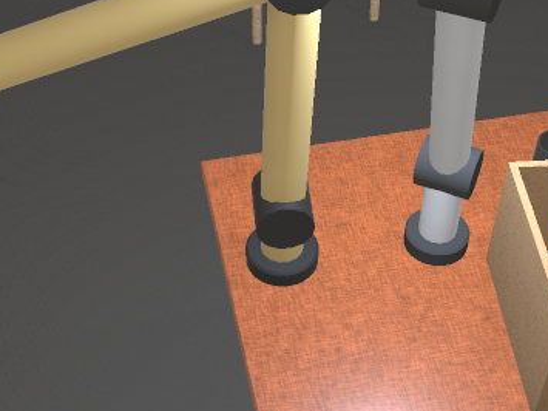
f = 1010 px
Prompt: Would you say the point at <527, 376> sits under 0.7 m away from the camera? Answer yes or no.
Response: no

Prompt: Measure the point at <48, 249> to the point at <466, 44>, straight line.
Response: ~1.51 m

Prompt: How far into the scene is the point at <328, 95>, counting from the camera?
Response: ~2.91 m

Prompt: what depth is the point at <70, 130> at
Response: ~2.81 m

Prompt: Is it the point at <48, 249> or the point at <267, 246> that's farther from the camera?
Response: the point at <48, 249>

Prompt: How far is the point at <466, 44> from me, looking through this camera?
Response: ~1.26 m

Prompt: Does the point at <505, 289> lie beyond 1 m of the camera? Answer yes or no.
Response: yes

